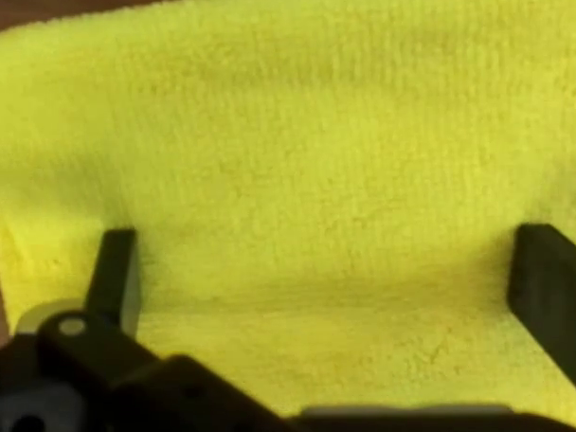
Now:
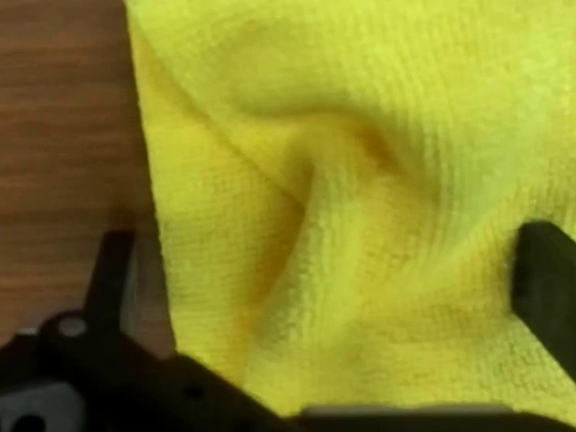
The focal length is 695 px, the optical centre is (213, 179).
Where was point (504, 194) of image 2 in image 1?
hidden
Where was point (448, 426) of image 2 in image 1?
on the gripper
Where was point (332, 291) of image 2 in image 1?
out of view
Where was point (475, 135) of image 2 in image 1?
hidden
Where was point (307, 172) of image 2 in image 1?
out of view
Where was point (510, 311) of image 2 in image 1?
moved
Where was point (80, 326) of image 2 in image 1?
on the gripper
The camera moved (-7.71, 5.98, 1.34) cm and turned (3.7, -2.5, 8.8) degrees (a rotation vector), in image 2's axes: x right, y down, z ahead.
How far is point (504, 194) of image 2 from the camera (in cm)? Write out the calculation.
Same point in image 1: hidden, so can't triangulate
Estimated depth: about 15.1 cm
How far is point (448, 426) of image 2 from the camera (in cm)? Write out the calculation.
Same point in image 1: it moves with the camera, so can't triangulate
Estimated depth: about 9.3 cm
